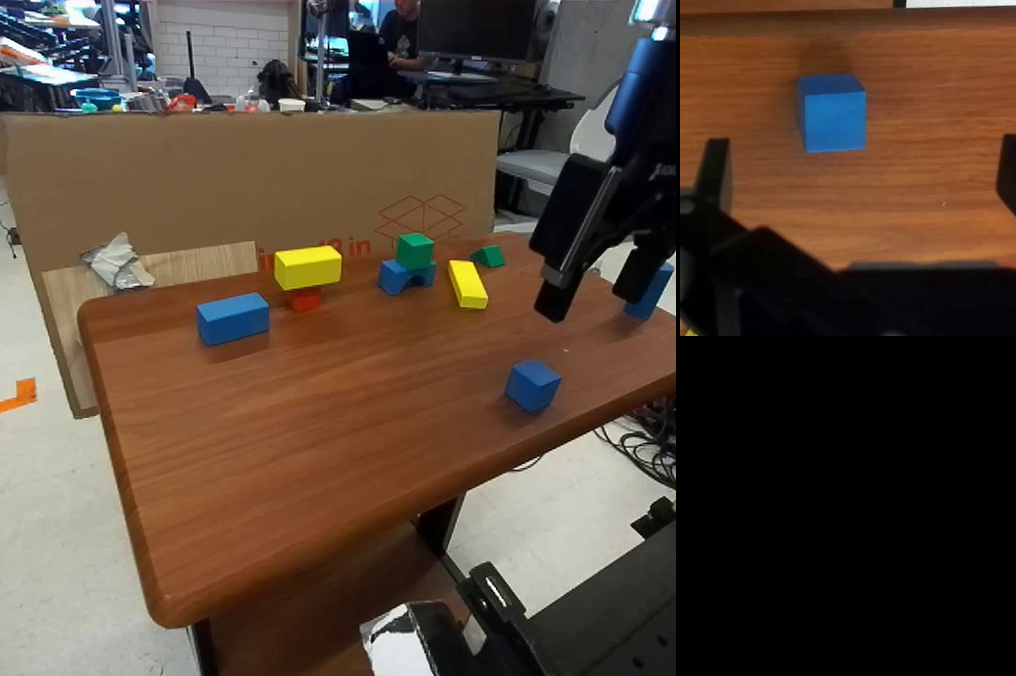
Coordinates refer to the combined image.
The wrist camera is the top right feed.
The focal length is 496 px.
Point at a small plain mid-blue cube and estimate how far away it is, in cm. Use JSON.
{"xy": [834, 121], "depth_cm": 22.5}
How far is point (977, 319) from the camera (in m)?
0.084
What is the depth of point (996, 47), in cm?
25.1
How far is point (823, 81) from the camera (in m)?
0.240
